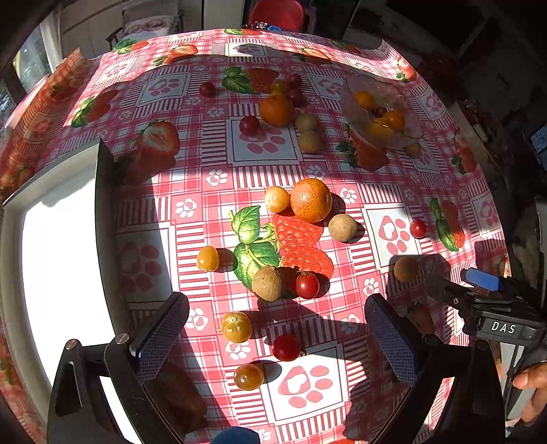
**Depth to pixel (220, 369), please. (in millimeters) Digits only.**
138

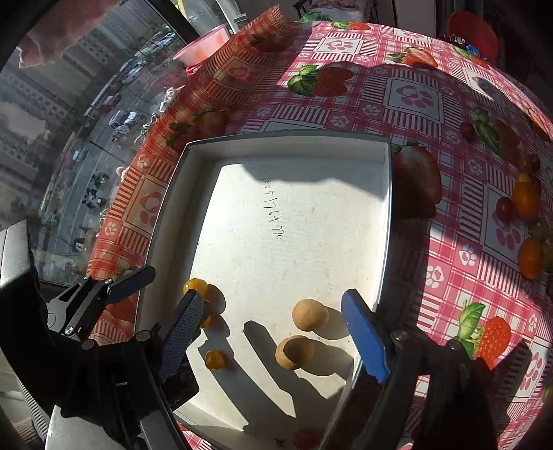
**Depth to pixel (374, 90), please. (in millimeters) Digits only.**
188

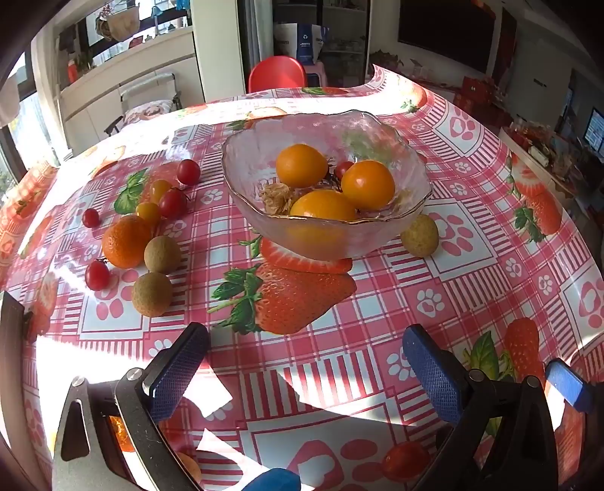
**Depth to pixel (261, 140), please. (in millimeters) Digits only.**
153

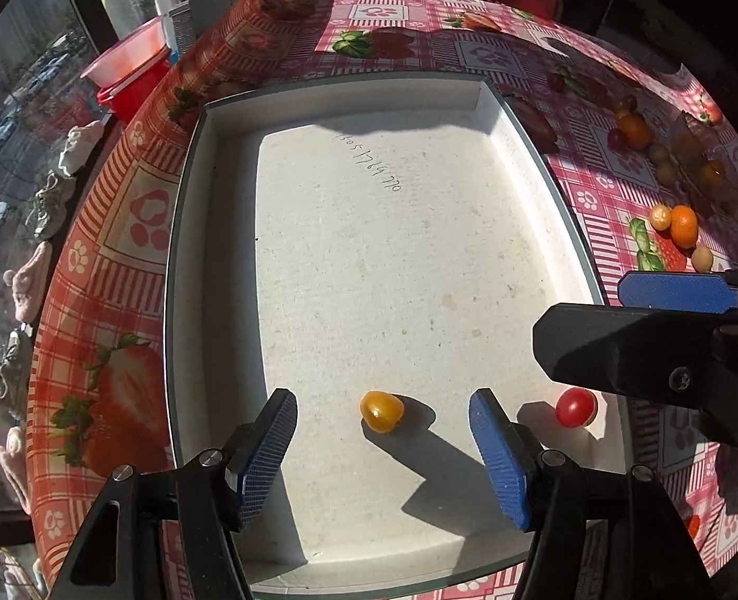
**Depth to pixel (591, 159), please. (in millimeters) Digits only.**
212

